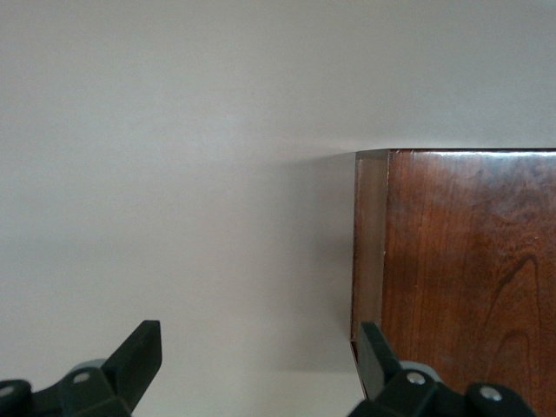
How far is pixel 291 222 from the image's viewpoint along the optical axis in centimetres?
58.9

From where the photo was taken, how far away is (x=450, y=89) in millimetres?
540

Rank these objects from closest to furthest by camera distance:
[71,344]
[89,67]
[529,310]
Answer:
[529,310], [89,67], [71,344]

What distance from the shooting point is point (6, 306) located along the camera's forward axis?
2.123 ft

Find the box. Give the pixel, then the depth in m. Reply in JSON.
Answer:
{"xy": [469, 261], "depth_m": 0.369}

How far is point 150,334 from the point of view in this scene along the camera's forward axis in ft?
0.465

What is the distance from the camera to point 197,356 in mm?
641

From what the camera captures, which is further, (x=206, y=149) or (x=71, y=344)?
(x=71, y=344)

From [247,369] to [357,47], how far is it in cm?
60.4

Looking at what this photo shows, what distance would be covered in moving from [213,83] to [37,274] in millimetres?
488

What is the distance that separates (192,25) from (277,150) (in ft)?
0.809

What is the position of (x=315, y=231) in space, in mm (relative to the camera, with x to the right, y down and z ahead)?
(61, 34, 589)

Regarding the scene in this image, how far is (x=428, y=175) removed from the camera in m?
0.358

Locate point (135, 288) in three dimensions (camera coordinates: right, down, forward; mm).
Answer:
(-272, 143, 627)

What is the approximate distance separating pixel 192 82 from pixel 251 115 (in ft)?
0.372

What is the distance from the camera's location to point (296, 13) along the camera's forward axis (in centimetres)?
53.6

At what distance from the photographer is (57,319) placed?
0.645m

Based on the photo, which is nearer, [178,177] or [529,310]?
[529,310]
